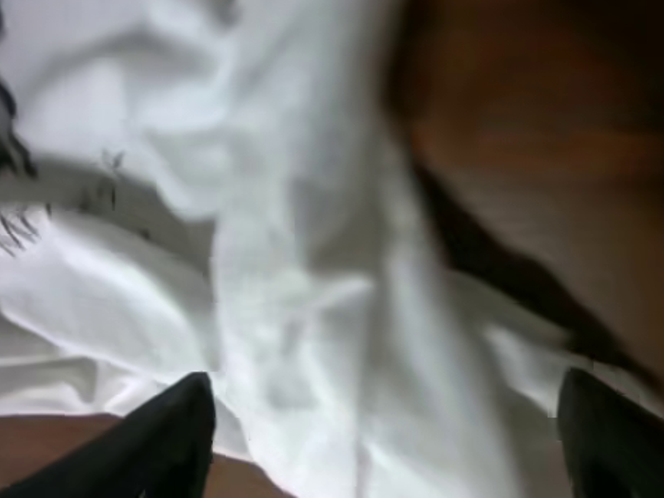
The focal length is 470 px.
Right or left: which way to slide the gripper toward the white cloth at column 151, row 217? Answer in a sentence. With the gripper as reference, the white cloth sits to the left.
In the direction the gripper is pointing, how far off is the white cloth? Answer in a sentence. Looking down the gripper's axis, the fingertips are behind the white cloth by 9.9 centimeters.
